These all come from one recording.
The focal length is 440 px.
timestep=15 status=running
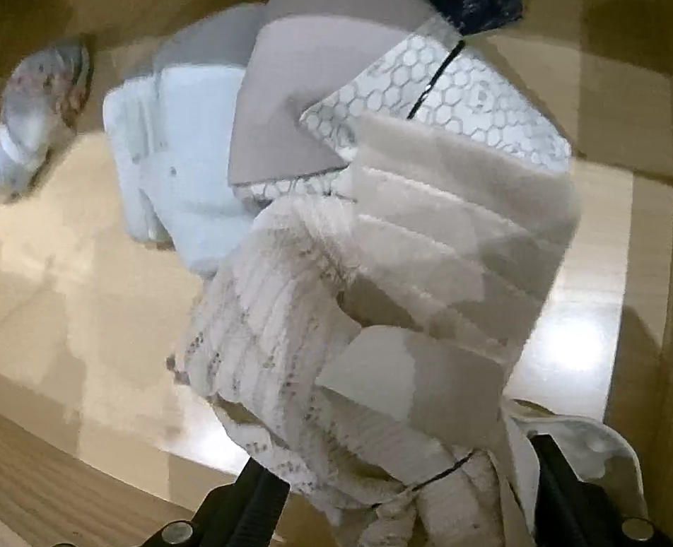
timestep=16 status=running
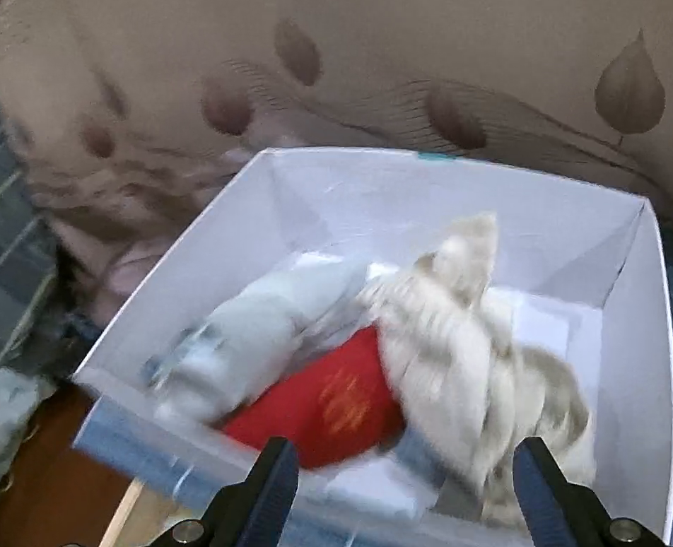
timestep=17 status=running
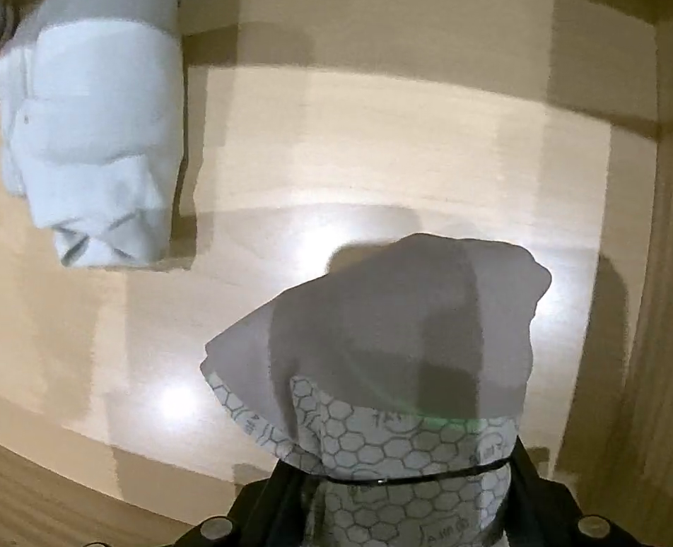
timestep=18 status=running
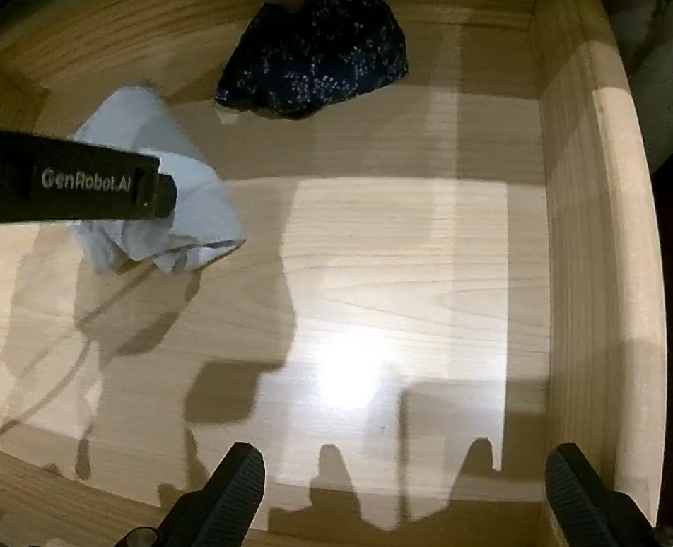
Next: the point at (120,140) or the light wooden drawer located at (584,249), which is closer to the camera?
the light wooden drawer located at (584,249)
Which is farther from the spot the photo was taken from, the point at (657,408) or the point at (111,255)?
the point at (111,255)
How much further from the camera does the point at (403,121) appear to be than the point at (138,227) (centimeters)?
2.9 centimetres
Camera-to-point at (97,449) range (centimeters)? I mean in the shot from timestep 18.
19.7 centimetres
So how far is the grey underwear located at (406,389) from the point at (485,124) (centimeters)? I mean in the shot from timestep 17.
8.6 centimetres
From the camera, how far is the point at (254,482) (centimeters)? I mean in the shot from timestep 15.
8.5 centimetres
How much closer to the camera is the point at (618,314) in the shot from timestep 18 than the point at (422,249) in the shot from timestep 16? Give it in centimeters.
24.6 centimetres
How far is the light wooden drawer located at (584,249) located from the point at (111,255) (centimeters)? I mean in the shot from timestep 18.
22.2 centimetres
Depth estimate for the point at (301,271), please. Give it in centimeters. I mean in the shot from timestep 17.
13.4 centimetres
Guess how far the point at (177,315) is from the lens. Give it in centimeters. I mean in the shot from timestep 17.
14.2 centimetres
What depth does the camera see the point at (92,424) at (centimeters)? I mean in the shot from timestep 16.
31.4 centimetres
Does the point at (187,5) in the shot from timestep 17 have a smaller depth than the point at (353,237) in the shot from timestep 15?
no
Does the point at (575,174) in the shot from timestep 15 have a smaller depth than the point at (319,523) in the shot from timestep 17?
no
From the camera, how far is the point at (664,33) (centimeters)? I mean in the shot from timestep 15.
12.3 centimetres
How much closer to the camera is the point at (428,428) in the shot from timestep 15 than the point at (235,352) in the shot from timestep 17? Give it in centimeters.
2.1 centimetres
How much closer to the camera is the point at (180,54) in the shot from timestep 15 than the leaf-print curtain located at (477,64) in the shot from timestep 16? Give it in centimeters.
16.4 centimetres
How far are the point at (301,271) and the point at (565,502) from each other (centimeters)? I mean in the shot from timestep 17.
9.7 centimetres
